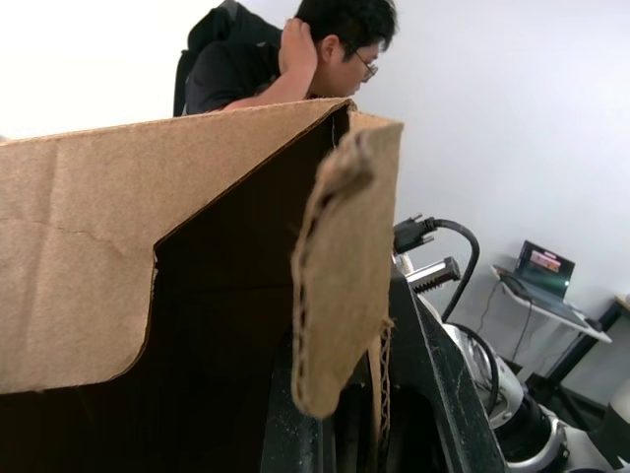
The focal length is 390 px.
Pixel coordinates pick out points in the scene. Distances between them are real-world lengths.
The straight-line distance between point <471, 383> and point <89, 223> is 70 mm.
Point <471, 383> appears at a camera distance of 65 mm.
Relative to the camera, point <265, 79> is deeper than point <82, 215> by 852 mm.
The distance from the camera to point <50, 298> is 64 mm.
